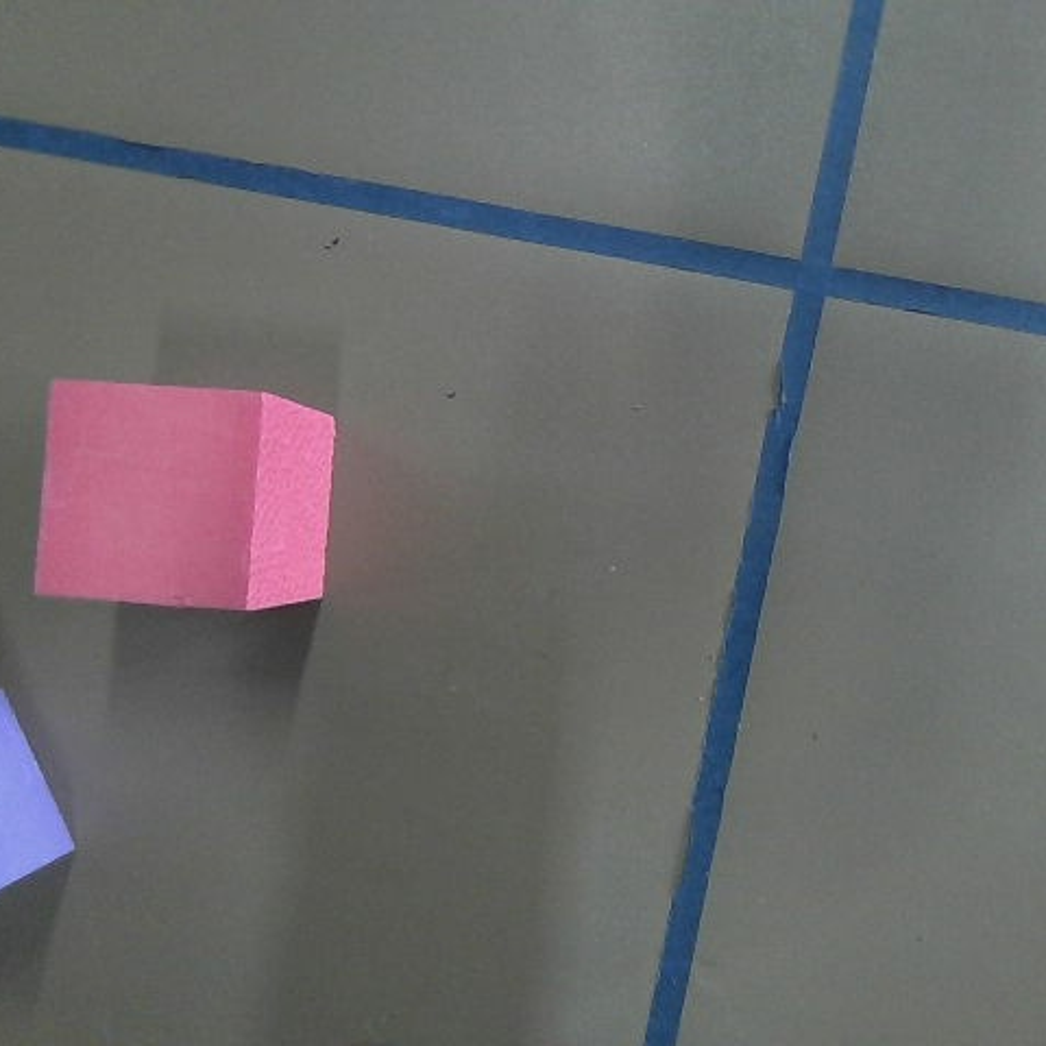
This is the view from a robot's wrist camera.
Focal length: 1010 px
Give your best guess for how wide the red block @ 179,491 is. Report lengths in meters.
~0.082m
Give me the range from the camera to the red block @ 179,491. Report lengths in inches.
~10.9in
